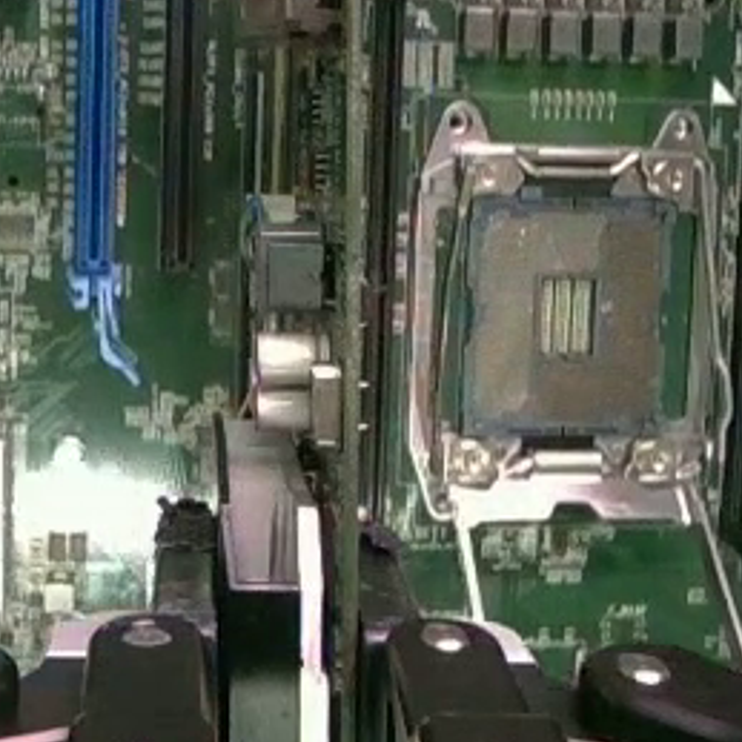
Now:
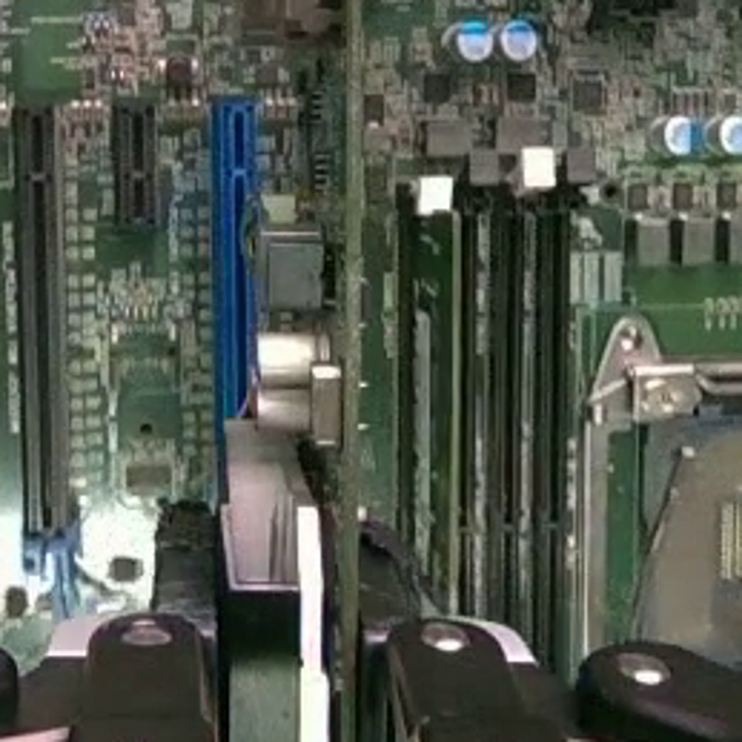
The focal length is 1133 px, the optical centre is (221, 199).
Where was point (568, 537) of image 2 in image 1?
[397, 303]
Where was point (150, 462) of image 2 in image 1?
[15, 212]
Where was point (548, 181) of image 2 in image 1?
out of view
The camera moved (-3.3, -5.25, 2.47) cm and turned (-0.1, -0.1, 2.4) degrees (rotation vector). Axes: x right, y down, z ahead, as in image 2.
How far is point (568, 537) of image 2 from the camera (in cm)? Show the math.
Same point in image 1: (397, 303)
Lens distortion: small
Without the rotation = (397, 303) rotated by (0.1, 0.1, -2.4) degrees = (403, 294)
Parallax in y = 294 - 537 = -243 px
Pixels from centre = 294 - 199 = 95 px
Depth = (focal length * move down - pixels from centre * move ahead) / parallax = (1133 * (-5.25) - 95 * 2.47) / (-243) = (-5948.25 - 234.65) / (-243) = -6182.9 / (-243) = 25.4 cm
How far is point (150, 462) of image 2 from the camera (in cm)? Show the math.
Same point in image 1: (15, 212)
Lens distortion: small
Without the rotation = (15, 212) rotated by (0.1, 0.1, -2.4) degrees = (18, 219)
Parallax in y = 219 - 462 = -243 px
Pixels from centre = 219 - 199 = 20 px
Depth = (focal length * move down - pixels from centre * move ahead) / parallax = (1133 * (-5.25) - 20 * 2.47) / (-243) = (-5948.25 - 49.4) / (-243) = -5997.65 / (-243) = 24.7 cm
